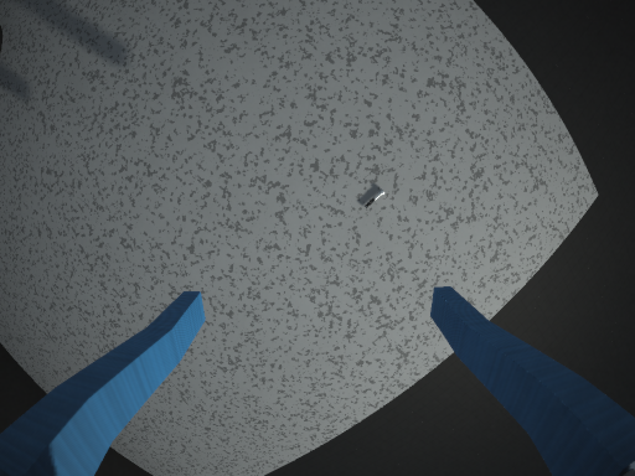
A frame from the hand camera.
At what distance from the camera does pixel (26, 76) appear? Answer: around 17.6 cm
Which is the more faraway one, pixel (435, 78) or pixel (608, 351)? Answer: pixel (608, 351)
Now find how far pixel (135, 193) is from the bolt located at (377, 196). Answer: around 18.1 cm
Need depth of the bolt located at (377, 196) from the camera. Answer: around 21.2 cm
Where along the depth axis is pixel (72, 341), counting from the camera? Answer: around 24.9 cm
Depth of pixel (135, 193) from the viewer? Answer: around 21.1 cm
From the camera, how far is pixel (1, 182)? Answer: around 20.2 cm
